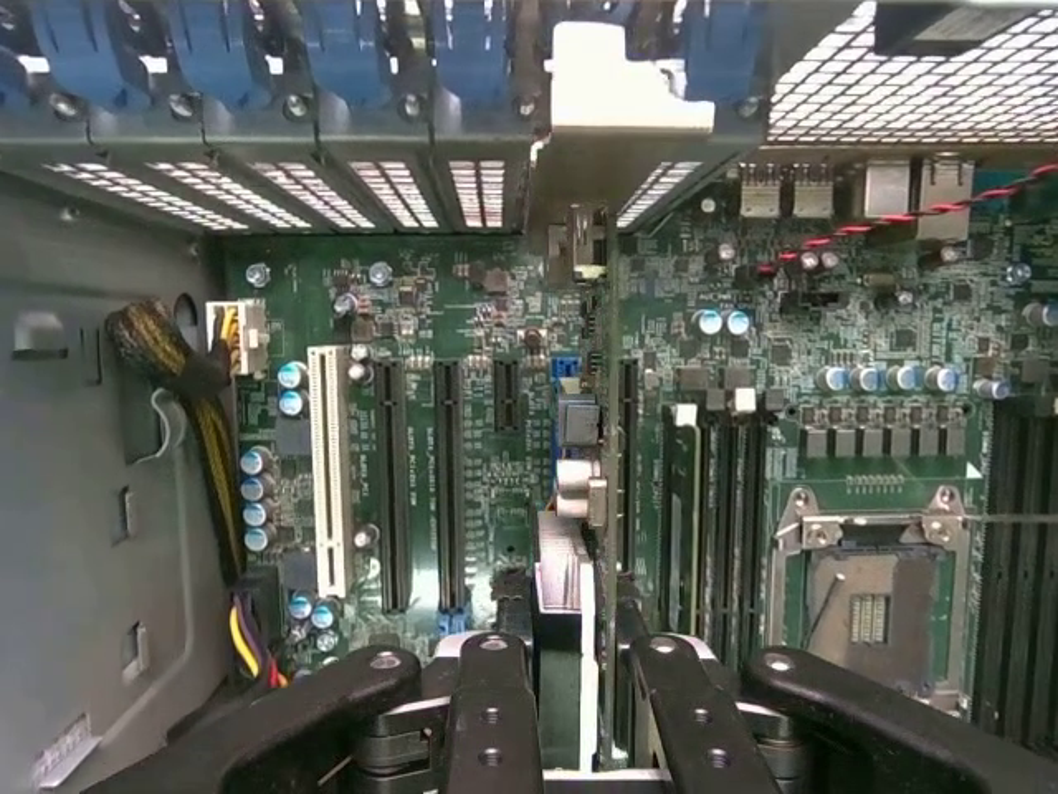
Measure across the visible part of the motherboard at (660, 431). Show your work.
True size ~ 27.4 cm
Edges: (236, 409), (991, 449)
Size in pixels = sqrt((991 - 236)**2 + (449 - 409)**2) = 756 px
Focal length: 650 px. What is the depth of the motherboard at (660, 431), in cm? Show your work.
Depth = focal length * true size / size in pixels = 650 * 27.4 / 756 = 23.6 cm
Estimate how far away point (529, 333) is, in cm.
22.5
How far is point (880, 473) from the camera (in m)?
0.238
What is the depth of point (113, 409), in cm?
16.7
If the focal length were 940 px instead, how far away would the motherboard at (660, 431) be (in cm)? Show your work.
Depth = focal length * true size / size in pixels = 940 * 27.4 / 756 = 34.1 cm
